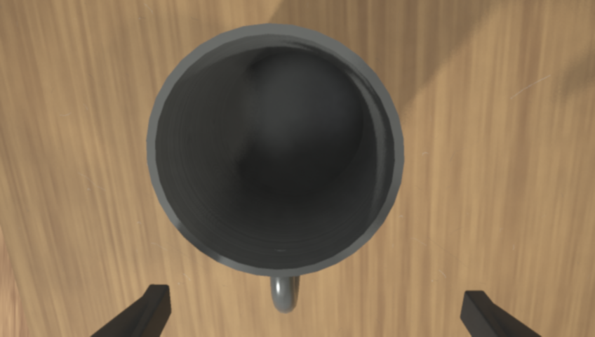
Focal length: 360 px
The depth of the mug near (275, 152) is 8.2 in.
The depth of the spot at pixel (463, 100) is 7.8 in.
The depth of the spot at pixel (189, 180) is 5.8 in.
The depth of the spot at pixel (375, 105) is 5.3 in.
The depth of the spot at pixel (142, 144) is 8.6 in.
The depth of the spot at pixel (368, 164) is 6.5 in.
